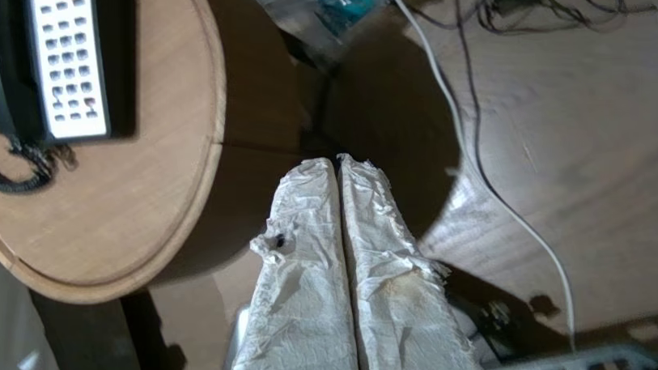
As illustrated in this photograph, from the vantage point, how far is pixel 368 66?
3.348ft

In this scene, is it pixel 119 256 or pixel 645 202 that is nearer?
pixel 119 256

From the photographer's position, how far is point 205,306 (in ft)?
3.927

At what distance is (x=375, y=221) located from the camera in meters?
0.100

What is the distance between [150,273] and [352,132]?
24.28 inches

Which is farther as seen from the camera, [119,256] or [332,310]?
[119,256]

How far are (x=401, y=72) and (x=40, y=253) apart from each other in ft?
2.267

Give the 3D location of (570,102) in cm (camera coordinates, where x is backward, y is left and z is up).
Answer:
(-88.1, -39.1, 13.3)

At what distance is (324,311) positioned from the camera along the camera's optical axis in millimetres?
84

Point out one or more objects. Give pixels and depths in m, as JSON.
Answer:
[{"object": "phone", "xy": [66, 27], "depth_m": 0.482}]

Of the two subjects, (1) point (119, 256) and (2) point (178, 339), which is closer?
(1) point (119, 256)

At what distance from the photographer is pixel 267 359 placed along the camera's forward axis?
0.251 ft

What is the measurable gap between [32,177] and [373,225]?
579mm

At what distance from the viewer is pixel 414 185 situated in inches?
39.06

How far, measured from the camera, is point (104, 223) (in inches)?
20.88

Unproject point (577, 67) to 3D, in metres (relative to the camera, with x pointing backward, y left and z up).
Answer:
(-0.874, -0.397, 0.188)

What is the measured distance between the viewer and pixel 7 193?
1.928 ft

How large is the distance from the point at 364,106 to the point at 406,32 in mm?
155
